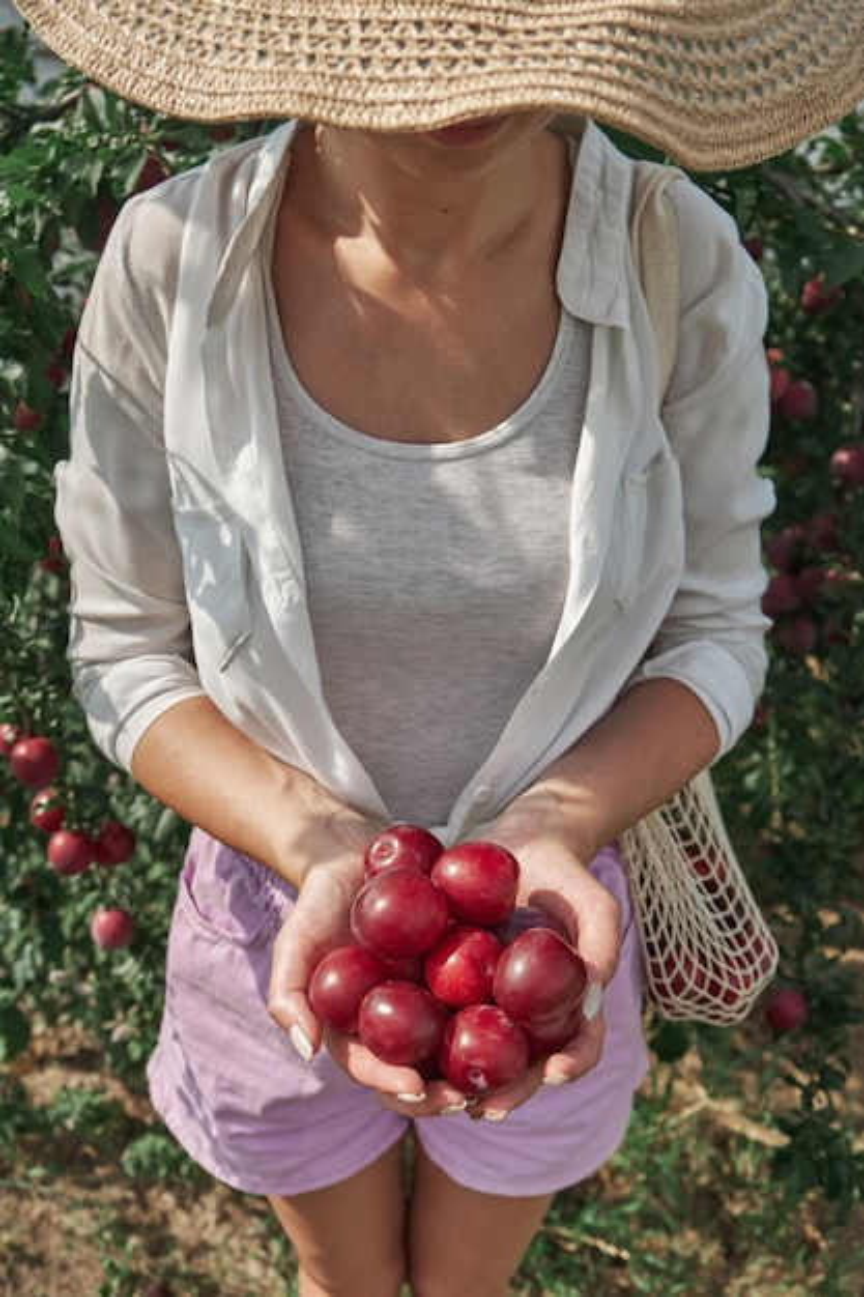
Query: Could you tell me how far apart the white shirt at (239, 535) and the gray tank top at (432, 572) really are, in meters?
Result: 0.13 m.
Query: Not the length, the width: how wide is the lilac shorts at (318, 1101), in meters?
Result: 0.36 m.
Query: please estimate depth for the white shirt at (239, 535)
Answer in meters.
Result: 1.56 m.
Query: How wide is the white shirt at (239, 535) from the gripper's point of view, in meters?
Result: 0.48 m.
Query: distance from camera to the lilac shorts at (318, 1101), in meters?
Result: 1.72 m.
